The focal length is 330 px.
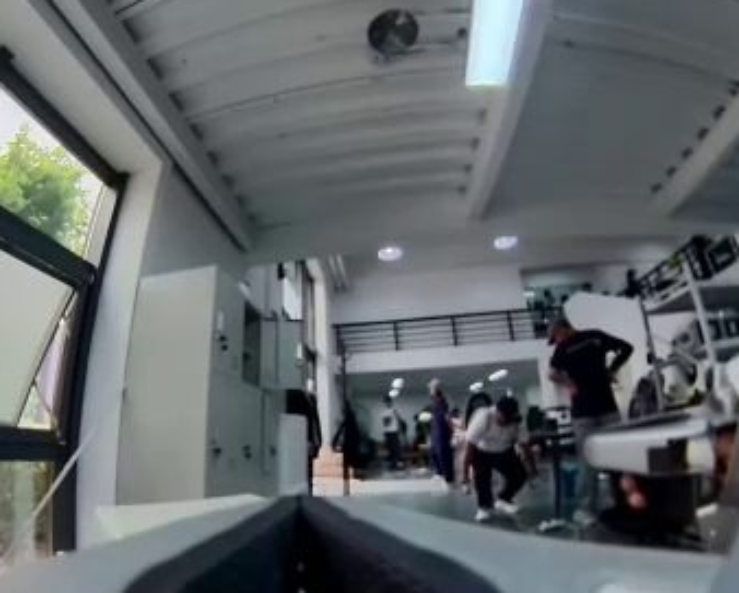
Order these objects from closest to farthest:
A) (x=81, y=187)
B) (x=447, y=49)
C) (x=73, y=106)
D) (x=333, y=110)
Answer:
(x=73, y=106)
(x=81, y=187)
(x=447, y=49)
(x=333, y=110)

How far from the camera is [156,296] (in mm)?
1214

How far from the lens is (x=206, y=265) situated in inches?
76.91

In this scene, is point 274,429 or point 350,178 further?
point 350,178

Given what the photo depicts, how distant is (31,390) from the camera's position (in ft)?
3.097

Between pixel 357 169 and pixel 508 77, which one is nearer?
pixel 508 77

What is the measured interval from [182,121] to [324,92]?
800mm

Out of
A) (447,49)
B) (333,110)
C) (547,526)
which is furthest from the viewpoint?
(547,526)

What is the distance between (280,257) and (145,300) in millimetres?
1458

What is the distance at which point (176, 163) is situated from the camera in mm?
1693

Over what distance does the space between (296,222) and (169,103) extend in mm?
1390

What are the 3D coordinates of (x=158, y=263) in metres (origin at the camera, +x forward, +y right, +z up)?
(1.425, -1.031, 0.189)

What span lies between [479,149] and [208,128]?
66.72 inches

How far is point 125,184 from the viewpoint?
149.7 cm

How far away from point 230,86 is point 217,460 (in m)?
1.807

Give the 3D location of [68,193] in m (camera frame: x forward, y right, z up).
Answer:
(1.161, -1.398, 0.554)

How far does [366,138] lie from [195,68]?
105.6 centimetres

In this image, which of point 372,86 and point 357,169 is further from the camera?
point 357,169

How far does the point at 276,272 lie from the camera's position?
354.6 centimetres

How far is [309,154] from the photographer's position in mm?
2058

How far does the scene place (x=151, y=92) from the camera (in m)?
1.276

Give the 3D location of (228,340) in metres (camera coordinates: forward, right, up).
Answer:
(1.277, -0.581, -0.177)

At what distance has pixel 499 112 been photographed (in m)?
1.764
